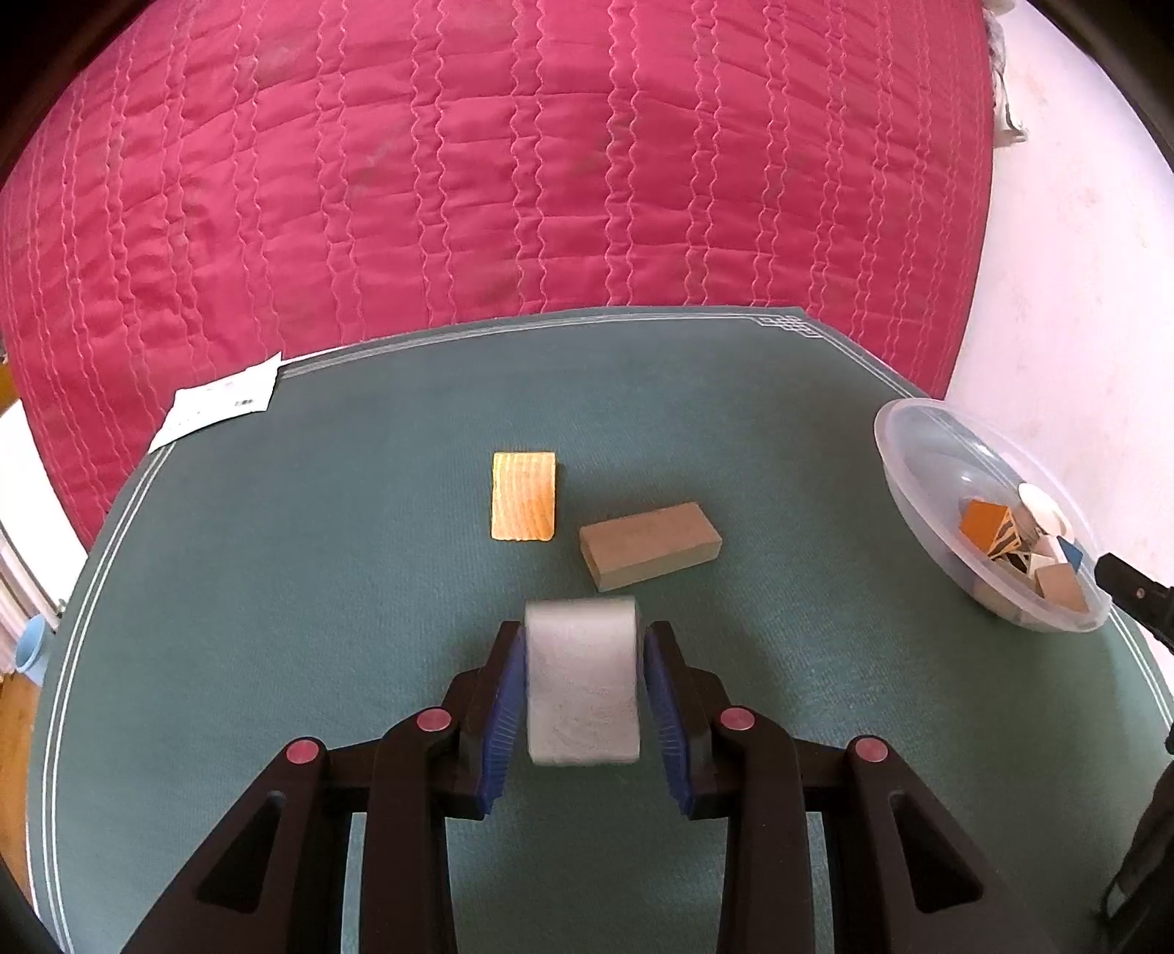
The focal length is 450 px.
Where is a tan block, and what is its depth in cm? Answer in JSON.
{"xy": [650, 545], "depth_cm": 19.4}
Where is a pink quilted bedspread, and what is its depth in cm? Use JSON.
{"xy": [514, 147], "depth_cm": 34.3}
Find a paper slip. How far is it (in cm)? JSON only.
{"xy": [221, 401], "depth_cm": 31.9}
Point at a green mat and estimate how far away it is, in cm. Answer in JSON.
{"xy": [294, 588], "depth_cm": 18.6}
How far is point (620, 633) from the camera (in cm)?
10.7
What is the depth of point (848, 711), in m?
0.148
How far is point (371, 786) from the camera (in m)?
0.060
